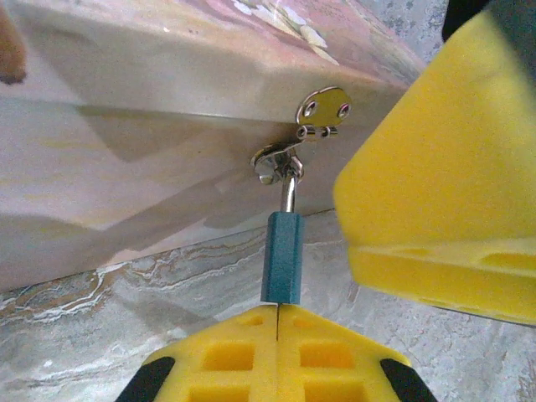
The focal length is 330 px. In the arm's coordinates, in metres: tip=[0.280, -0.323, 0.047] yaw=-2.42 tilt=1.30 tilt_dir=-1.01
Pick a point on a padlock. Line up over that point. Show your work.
Padlock: at (282, 255)
Where the gripper would land: (276, 325)
Offset right in the picture: about -0.007 m
Offset up in the picture: about 0.012 m
Picture right, in the arm's axes = (cos(yaw), sin(yaw)) = (cos(-2.42), sin(-2.42)) = (-0.751, -0.661)
Picture up, in the arm's axes = (-sin(yaw), cos(yaw)) = (0.661, -0.751)
Move = offset right * picture right + offset up * picture up = -0.007 * (-0.751, -0.661) + 0.012 * (0.661, -0.751) = (0.013, -0.004) m
Goal = tip + move = (0.280, -0.323) + (0.013, -0.004) = (0.293, -0.327) m
Length of the move = sqrt(0.013^2 + (-0.004)^2) = 0.014 m
Lined up before the move (within 0.02 m)? 0.014 < 0.02, so yes
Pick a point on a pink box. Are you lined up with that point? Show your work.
Pink box: at (168, 84)
Where the gripper would land: (276, 325)
Offset right in the picture: about -0.049 m
Offset up in the picture: about 0.012 m
Picture right, in the arm's axes = (cos(yaw), sin(yaw)) = (cos(-2.42), sin(-2.42)) = (-0.751, -0.661)
Picture up, in the arm's axes = (-sin(yaw), cos(yaw)) = (0.661, -0.751)
Move = offset right * picture right + offset up * picture up = -0.049 * (-0.751, -0.661) + 0.012 * (0.661, -0.751) = (0.045, 0.023) m
Goal = tip + move = (0.280, -0.323) + (0.045, 0.023) = (0.325, -0.300) m
Length of the move = sqrt(0.045^2 + 0.023^2) = 0.051 m
Lined up (within 0.02 m)? 0.051 >= 0.02, so no
